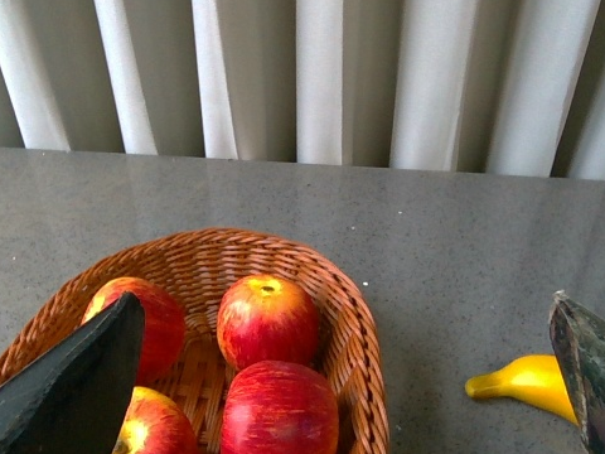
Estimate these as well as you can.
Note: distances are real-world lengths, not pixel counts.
(1) The spot at <134, 217> is how far from the spot at <393, 266>? No need to be exact. Say it as you would aloud.
Solution: thirty-one centimetres
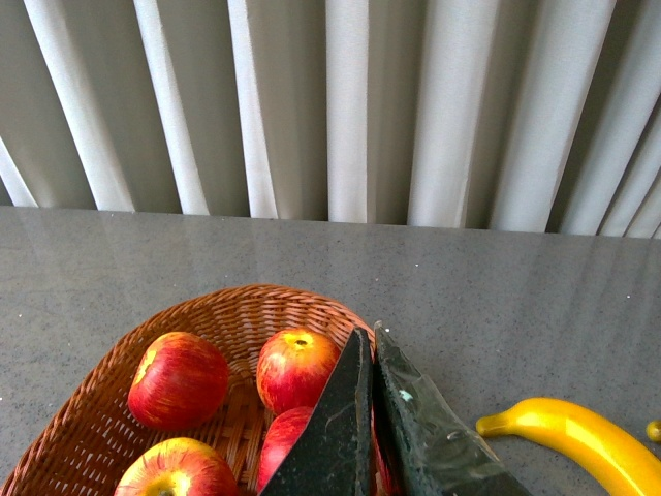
(2) The spot at <252, 22> is how far from the spot at <309, 445>? No need to be exact. Say it as you would aloud.
Solution: fifty-five centimetres
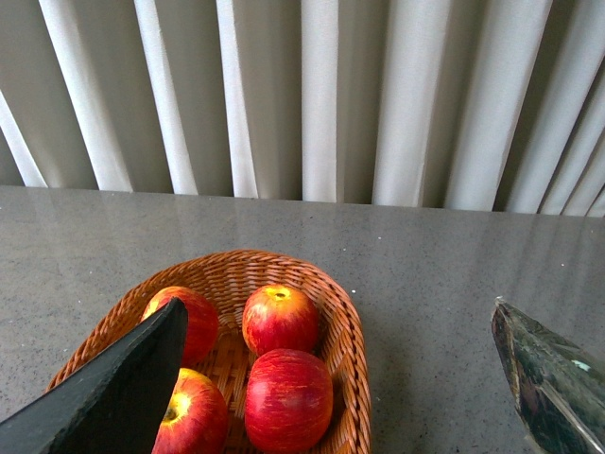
(3) The spot at <423, 55> is how far from the spot at <206, 199>? No need to be exact. Say it as you would aloud.
Solution: forty-five centimetres
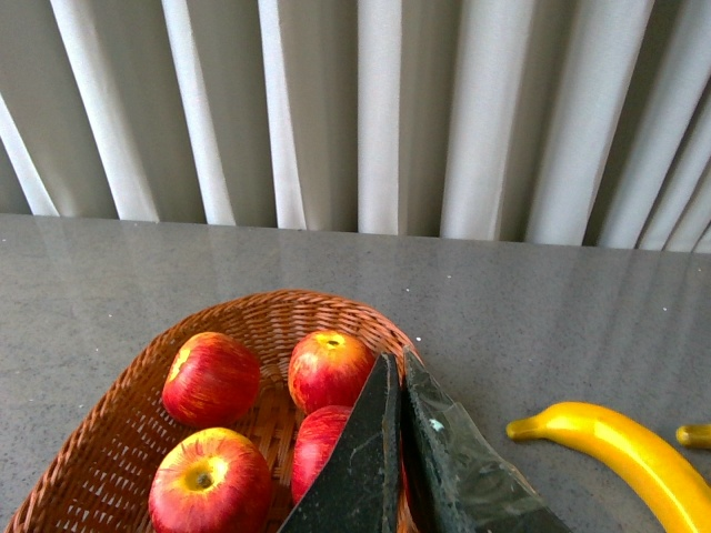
(4) The spot at <178, 283> is how far from the spot at <18, 493>? No need to be exact. Say it as you would aloud.
Solution: thirty centimetres
